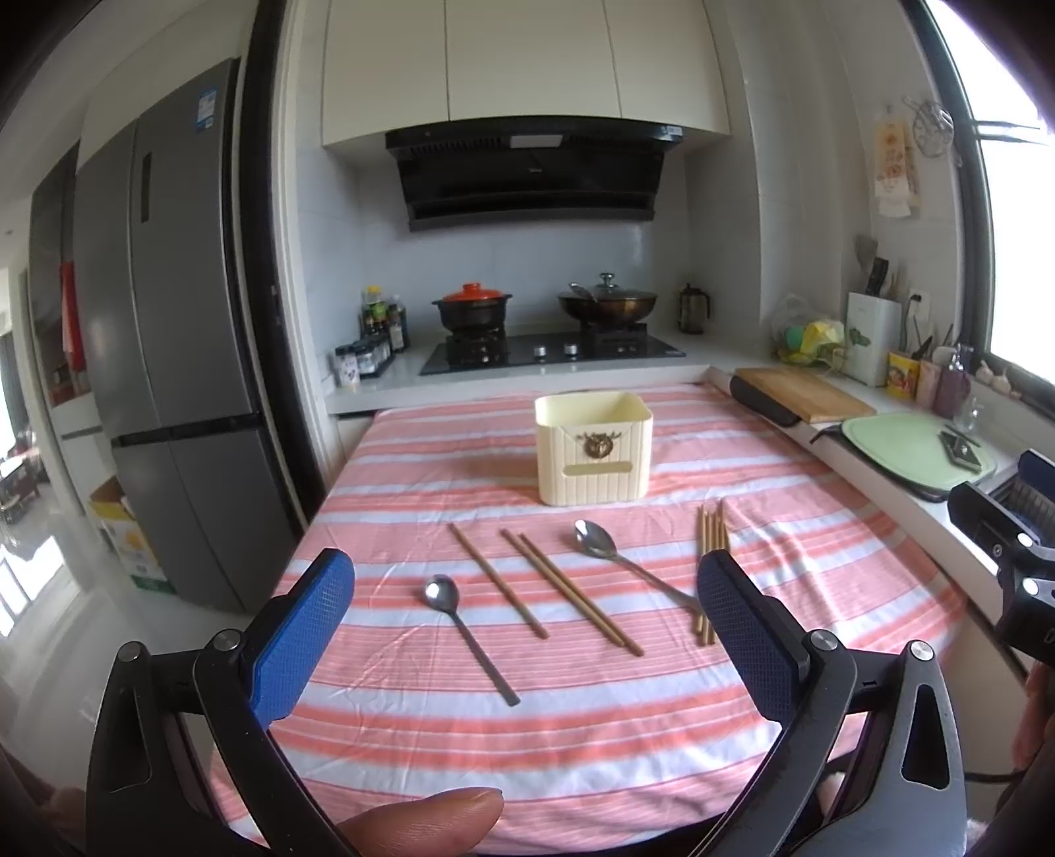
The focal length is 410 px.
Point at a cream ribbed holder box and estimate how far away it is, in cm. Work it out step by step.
Location: (591, 438)
Edges: (537, 450), (651, 445)
Size in the image = sqrt((651 - 537)**2 + (450 - 445)**2) = 114 px
Real size ~ 15.5 cm
Distance from the camera = focal length * real size / size in the image = 410 * 15.5 / 114 = 55.7 cm
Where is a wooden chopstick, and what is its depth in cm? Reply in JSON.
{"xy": [470, 548], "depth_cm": 49.5}
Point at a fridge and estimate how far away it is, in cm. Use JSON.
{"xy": [210, 495], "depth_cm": 98.1}
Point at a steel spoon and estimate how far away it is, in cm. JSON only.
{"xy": [441, 591], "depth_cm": 40.8}
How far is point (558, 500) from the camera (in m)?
0.57
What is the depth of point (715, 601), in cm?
9.4
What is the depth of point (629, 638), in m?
0.35
